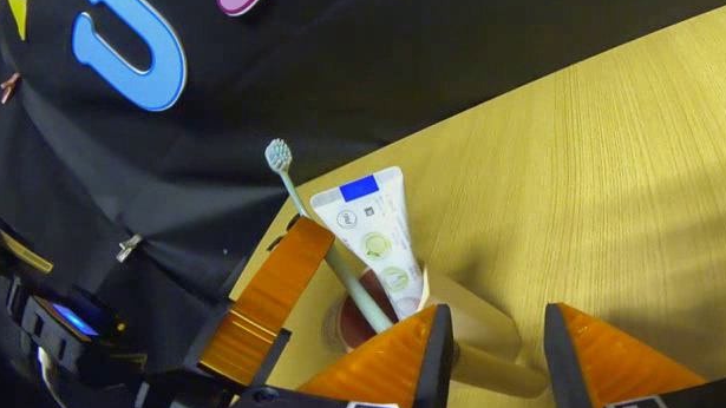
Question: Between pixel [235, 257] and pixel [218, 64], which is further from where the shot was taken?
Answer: pixel [235, 257]

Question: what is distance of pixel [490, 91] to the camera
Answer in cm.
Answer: 48.3 cm

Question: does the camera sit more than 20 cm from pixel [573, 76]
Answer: yes

